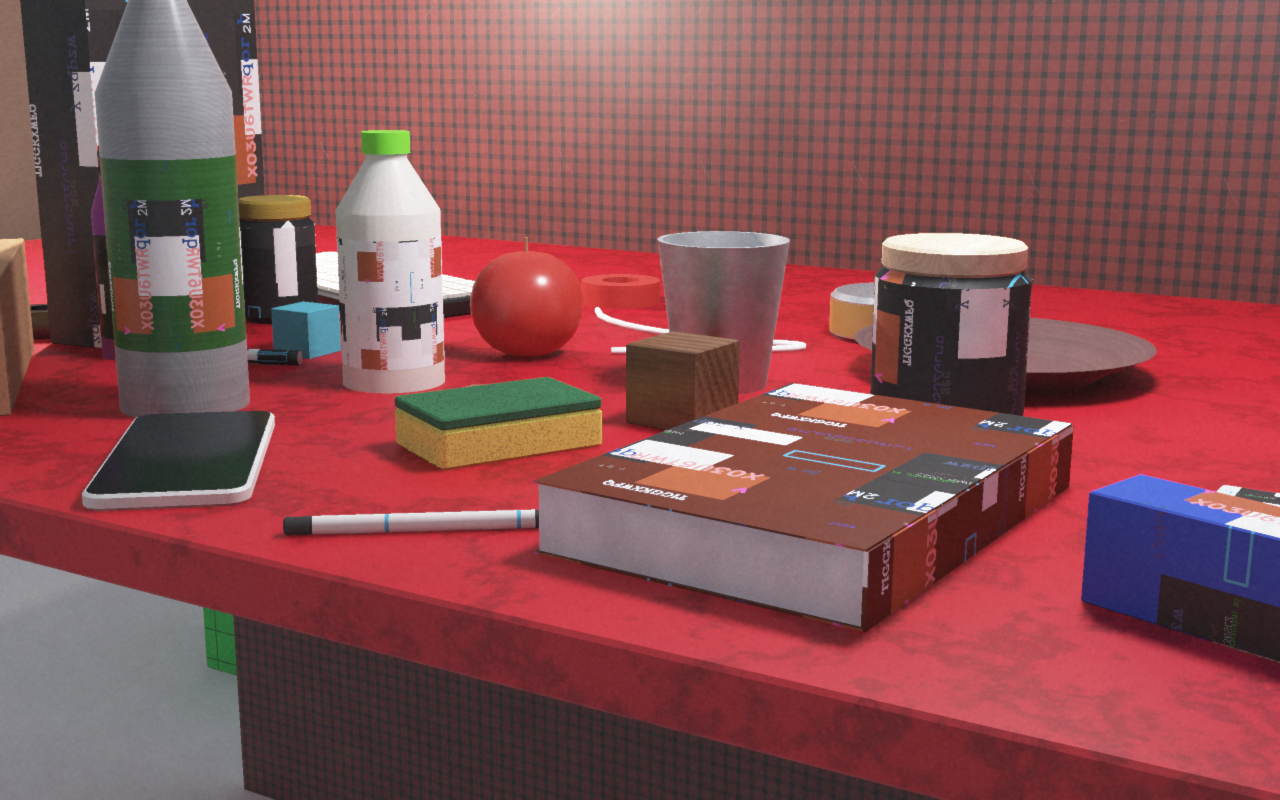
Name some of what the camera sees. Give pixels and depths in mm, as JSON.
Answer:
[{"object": "book", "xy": [807, 500], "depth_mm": 616}, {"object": "sponge", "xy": [497, 422], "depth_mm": 783}]

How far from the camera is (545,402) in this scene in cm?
80.3

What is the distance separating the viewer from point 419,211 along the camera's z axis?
0.928 meters

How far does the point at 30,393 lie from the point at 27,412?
5.2 cm

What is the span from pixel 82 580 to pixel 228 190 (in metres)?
2.217

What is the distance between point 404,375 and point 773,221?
0.642m

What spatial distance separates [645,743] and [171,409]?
0.960m

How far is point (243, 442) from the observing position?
2.610 feet

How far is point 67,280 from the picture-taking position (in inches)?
42.32

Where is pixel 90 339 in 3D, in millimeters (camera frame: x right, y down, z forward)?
(-395, -43, 1078)

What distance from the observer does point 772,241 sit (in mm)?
968

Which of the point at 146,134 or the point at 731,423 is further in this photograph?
the point at 146,134

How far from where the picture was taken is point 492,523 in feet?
2.222

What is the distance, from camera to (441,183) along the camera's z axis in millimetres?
1696

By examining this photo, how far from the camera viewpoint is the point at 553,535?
644 millimetres

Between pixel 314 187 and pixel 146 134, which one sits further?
pixel 314 187

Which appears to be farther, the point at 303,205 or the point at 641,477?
the point at 303,205

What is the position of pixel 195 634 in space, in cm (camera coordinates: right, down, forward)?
(-77.4, 40.8, 261.6)
